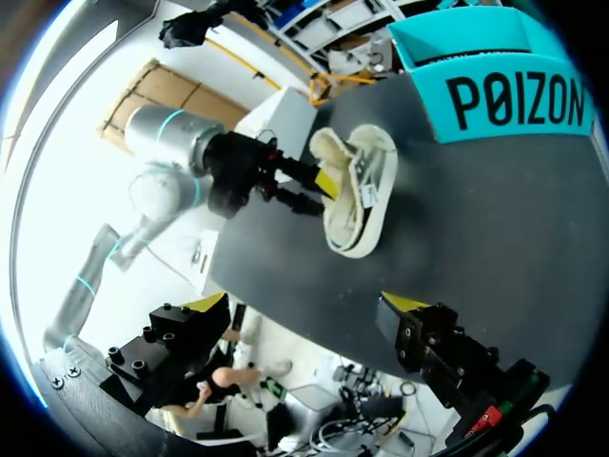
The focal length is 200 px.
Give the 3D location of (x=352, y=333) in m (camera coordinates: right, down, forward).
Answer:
(0.076, 0.170, 0.280)

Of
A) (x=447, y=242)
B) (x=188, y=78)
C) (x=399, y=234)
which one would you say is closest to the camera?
(x=447, y=242)

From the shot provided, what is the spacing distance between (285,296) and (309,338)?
11.1cm

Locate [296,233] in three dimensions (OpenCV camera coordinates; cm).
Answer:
(-1.9, 1.8, 46.2)

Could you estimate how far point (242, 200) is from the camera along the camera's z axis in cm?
25.4

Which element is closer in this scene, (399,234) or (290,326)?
(399,234)

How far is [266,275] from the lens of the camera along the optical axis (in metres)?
0.485

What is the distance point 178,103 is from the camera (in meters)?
1.168

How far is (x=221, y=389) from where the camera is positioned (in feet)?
2.933

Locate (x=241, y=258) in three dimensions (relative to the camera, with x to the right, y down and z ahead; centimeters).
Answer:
(-19.9, 10.2, 60.8)

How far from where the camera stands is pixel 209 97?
1.339 metres

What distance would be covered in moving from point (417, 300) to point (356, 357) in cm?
12.8

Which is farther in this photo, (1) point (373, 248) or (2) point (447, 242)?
(1) point (373, 248)

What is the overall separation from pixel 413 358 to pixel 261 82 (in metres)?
2.368

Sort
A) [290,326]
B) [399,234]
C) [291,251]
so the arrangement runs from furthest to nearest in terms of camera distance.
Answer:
[291,251]
[290,326]
[399,234]

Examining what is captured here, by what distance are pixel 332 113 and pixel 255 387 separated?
6.452 feet

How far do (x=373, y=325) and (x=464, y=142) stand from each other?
33.6cm

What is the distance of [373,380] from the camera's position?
2.261 ft

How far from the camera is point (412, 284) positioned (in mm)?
246

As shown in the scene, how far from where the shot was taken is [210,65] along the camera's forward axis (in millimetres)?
1364

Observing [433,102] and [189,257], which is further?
[189,257]

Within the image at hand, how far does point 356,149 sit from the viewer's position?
0.297 metres

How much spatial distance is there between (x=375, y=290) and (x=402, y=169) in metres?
0.212
